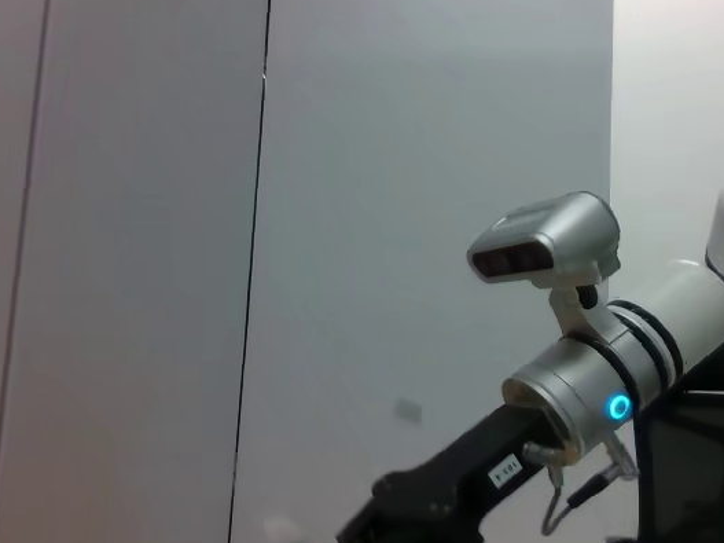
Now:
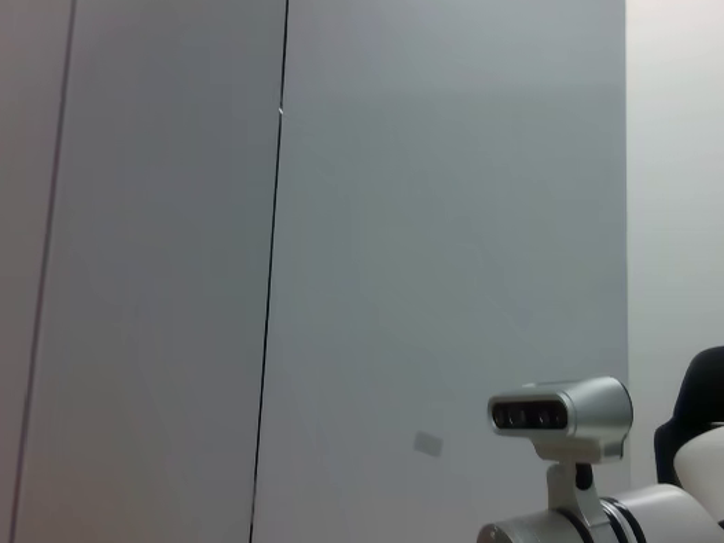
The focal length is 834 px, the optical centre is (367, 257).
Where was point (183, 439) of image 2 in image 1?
[162, 403]
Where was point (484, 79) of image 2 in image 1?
[469, 45]
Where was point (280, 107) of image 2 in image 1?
[263, 72]
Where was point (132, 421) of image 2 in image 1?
[111, 385]
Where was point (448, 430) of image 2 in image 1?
[427, 397]
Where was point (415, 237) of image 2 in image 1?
[397, 204]
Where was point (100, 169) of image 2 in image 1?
[78, 131]
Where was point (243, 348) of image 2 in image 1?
[224, 313]
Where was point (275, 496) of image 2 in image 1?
[254, 460]
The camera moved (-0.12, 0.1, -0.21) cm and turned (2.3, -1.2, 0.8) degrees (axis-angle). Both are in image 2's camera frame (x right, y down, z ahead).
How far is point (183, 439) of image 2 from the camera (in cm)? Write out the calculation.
Same point in image 1: (162, 403)
Lens distortion: small
Without the rotation = (162, 403) rotated by (-2.3, 1.2, -0.8) degrees = (181, 440)
Shift in x = 181 − 183 = -2 px, too small to triangulate
Estimated depth ≈ 77.2 cm
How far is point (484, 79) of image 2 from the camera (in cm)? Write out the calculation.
Same point in image 1: (469, 45)
Lens distortion: small
Without the rotation = (469, 45) rotated by (-2.3, 1.2, -0.8) degrees = (483, 78)
Shift in x = 483 − 484 = -1 px, too small to triangulate
Estimated depth ≈ 93.9 cm
